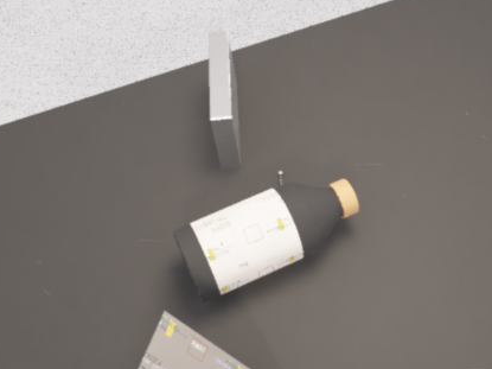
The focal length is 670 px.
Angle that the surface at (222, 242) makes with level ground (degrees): 17°
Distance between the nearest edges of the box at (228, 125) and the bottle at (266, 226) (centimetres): 5.9 cm
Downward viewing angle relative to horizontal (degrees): 56°
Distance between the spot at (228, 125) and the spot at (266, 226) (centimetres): 10.2 cm
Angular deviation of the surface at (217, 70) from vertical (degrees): 90°
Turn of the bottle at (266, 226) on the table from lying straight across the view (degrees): 24°
